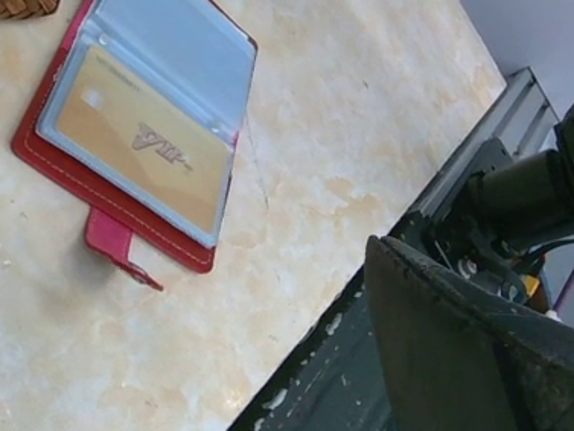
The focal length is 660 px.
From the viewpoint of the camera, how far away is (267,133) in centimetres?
36.9

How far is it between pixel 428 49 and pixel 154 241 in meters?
0.40

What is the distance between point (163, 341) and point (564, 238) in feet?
1.08

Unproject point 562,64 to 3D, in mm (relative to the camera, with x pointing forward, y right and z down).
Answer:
(777, 300, -169)

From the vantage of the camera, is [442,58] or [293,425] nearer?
[293,425]

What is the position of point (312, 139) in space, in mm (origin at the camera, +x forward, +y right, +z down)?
(401, 14, -46)

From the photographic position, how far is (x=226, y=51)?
0.35 m

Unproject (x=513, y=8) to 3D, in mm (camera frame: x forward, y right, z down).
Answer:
(769, 249, -232)

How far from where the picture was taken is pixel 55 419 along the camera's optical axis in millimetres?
220

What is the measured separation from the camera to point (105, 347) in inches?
9.62

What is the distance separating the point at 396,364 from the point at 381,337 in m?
0.01

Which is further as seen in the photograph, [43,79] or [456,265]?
[456,265]

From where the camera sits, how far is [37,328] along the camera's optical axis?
22.4 cm

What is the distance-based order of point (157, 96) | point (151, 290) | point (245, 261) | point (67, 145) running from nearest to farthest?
point (67, 145), point (151, 290), point (157, 96), point (245, 261)

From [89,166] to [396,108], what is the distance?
300 millimetres

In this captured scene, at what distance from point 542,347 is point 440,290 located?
0.086 ft

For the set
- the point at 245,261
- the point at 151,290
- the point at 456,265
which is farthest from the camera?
the point at 456,265

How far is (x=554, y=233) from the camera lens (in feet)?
1.61

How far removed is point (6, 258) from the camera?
223mm

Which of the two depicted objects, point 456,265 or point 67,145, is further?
point 456,265

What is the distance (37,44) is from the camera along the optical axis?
0.860ft

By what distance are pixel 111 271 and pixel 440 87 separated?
0.40m

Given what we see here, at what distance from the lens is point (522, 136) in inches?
27.22
